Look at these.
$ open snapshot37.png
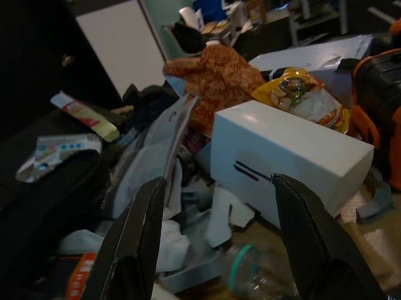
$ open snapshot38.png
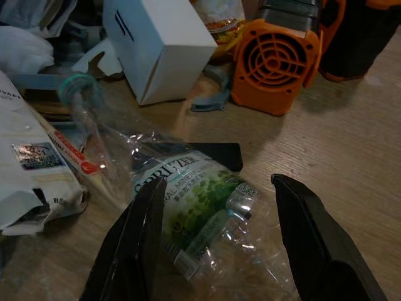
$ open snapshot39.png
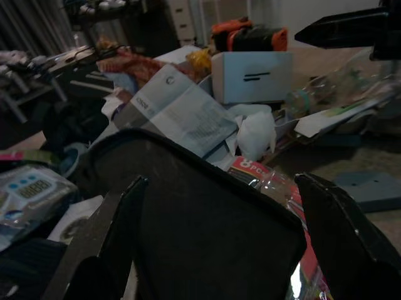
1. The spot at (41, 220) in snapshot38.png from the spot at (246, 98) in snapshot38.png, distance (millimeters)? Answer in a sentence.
The distance of the spot at (41, 220) in snapshot38.png from the spot at (246, 98) in snapshot38.png is about 163 millimeters.
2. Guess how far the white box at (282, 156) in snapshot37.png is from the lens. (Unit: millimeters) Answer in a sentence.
The camera's distance to the white box at (282, 156) in snapshot37.png comes out to 153 millimeters.
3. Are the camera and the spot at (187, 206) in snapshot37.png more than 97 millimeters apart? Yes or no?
yes
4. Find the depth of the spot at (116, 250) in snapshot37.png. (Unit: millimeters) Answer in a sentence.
The spot at (116, 250) in snapshot37.png lies at roughly 68 millimeters from the camera.
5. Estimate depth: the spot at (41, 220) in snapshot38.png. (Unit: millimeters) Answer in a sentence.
The camera's distance to the spot at (41, 220) in snapshot38.png comes out to 124 millimeters.
